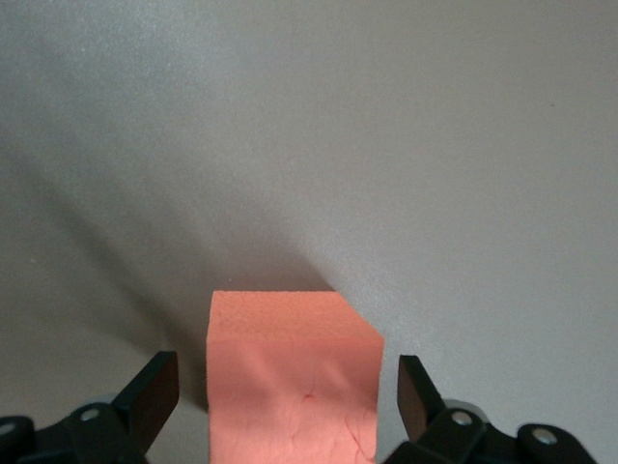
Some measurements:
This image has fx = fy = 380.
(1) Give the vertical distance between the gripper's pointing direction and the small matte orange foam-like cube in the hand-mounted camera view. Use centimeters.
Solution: Up: 2.8 cm.
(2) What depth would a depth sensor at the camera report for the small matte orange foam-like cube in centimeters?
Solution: Approximately 11.8 cm.
